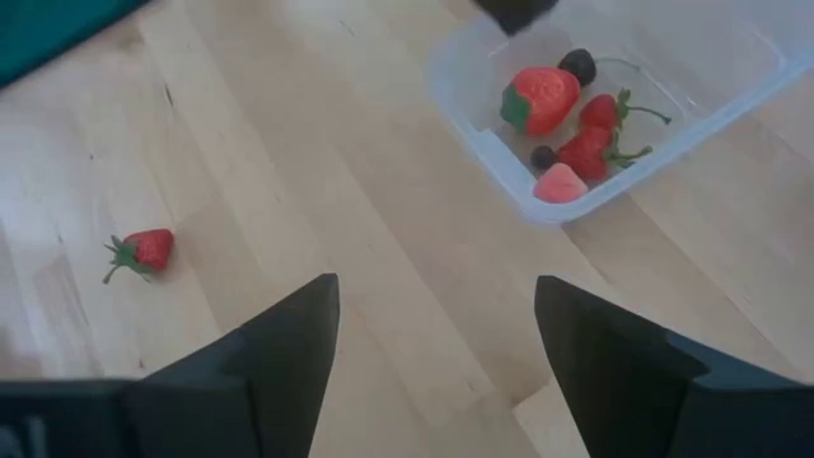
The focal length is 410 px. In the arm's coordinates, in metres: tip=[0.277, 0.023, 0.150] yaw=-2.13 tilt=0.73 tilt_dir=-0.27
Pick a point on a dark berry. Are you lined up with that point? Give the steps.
Dark berry: pixel (578, 64)
Going straight down, the gripper lands at: (487, 340)
Gap right in the picture ≈ 0.075 m
Gap up in the picture ≈ 0.183 m
Picture right, in the arm's axes = (cos(yaw), sin(yaw)) = (cos(-2.13), sin(-2.13)) = (-0.531, -0.848)
Picture up, in the arm's axes = (-sin(yaw), cos(yaw)) = (0.848, -0.531)
Move = gap right × picture right + gap up × picture up = 0.075 × (-0.531, -0.848) + 0.183 × (0.848, -0.531) = (0.115, -0.161) m
Target = tip + move = (0.277, 0.023) + (0.115, -0.161) = (0.392, -0.138) m
Distance to move = √(0.115² + (-0.161)²) = 0.198 m
Lined up (within 0.02 m)? 0.198 ≥ 0.02, so no
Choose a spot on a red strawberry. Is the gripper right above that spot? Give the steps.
Red strawberry: pixel (143, 252)
Going straight down, the gripper lands at: (487, 340)
Gap right in the picture ≈ -0.248 m
Gap up in the picture ≈ 0.064 m
Picture right, in the arm's axes = (cos(yaw), sin(yaw)) = (cos(-2.13), sin(-2.13)) = (-0.531, -0.848)
Picture up, in the arm's axes = (-sin(yaw), cos(yaw)) = (0.848, -0.531)
Move = gap right × picture right + gap up × picture up = -0.248 × (-0.531, -0.848) + 0.064 × (0.848, -0.531) = (0.186, 0.176) m
Target = tip + move = (0.277, 0.023) + (0.186, 0.176) = (0.463, 0.199) m
Distance to move = √(0.186² + 0.176²) = 0.256 m
Lined up (within 0.02 m)? 0.256 ≥ 0.02, so no
